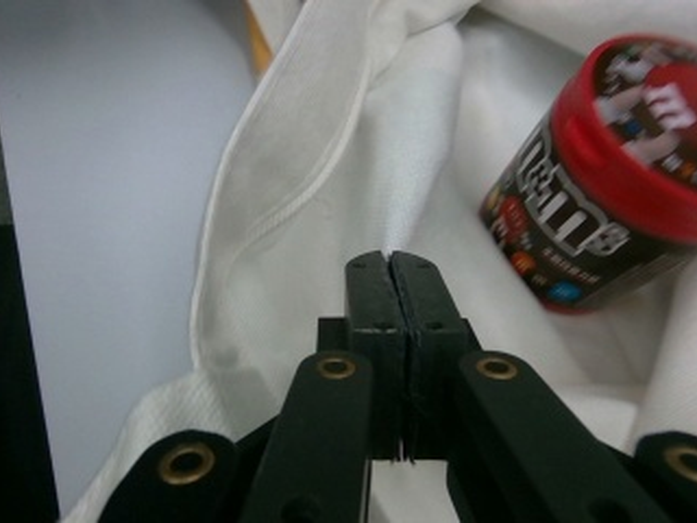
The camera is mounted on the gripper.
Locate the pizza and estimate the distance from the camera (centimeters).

no pizza in view

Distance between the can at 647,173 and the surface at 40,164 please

19.8 centimetres

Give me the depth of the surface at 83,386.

14.3 centimetres

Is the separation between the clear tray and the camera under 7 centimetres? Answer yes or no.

not in frame

